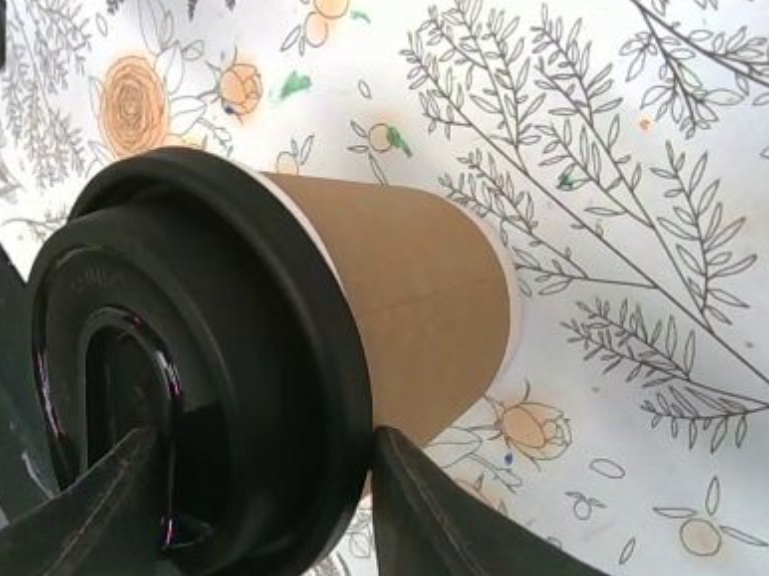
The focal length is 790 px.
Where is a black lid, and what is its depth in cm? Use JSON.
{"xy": [194, 317], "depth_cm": 12.4}
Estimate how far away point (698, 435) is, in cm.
18.1
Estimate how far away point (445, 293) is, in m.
0.167
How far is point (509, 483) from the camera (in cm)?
21.7
